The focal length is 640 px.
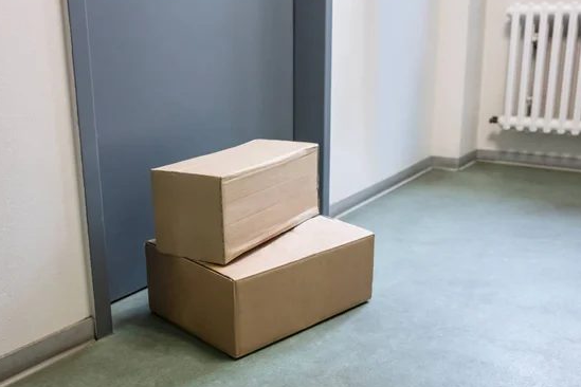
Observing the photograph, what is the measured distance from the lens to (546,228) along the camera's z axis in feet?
8.12

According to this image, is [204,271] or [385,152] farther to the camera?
[385,152]

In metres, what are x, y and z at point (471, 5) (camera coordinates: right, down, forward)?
(0.92, -0.96, 3.25)

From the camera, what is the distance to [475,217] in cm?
262

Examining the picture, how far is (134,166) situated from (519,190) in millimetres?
1927

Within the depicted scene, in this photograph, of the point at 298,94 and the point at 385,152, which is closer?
the point at 298,94

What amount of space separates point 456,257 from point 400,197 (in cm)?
74

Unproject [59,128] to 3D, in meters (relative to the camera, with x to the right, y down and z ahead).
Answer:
(-0.53, -0.15, 1.47)

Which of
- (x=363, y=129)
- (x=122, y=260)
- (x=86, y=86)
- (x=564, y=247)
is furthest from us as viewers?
(x=363, y=129)

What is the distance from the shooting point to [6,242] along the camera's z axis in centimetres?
140

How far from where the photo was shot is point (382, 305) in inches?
72.3

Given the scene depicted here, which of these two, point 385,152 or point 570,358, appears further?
point 385,152

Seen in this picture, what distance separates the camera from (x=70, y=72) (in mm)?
1469

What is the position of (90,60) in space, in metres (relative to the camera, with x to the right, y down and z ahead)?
(-0.49, -0.33, 1.56)

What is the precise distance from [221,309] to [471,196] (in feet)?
5.71

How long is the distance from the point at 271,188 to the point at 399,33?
5.17 ft

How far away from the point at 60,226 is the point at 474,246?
56.9 inches

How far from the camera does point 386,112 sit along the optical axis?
115 inches

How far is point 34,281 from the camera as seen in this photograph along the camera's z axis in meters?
1.47

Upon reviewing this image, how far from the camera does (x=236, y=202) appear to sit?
1.54m

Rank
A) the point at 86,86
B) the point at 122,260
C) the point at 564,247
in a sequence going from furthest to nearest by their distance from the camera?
1. the point at 564,247
2. the point at 122,260
3. the point at 86,86

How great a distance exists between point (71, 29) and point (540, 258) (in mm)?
1654

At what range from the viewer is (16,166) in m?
1.39
